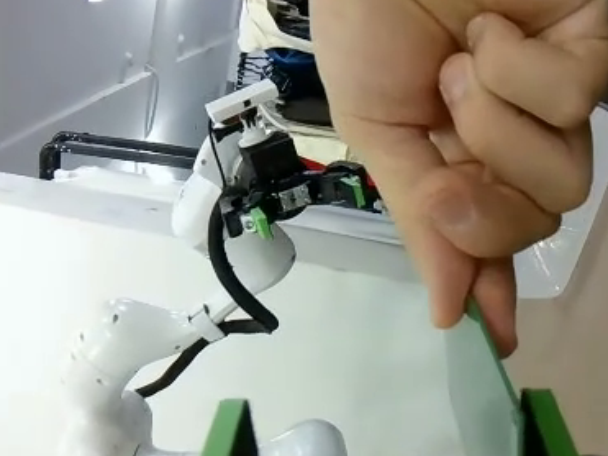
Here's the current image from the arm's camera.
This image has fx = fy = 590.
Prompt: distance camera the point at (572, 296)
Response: 54.0 cm.

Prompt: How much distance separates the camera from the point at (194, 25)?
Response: 468.0 cm.

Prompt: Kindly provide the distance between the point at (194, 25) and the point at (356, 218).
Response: 319.2 cm.

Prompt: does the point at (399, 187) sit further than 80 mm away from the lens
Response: Yes.

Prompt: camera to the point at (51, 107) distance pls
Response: 273.4 cm.

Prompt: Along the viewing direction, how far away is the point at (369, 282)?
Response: 187.8 cm.

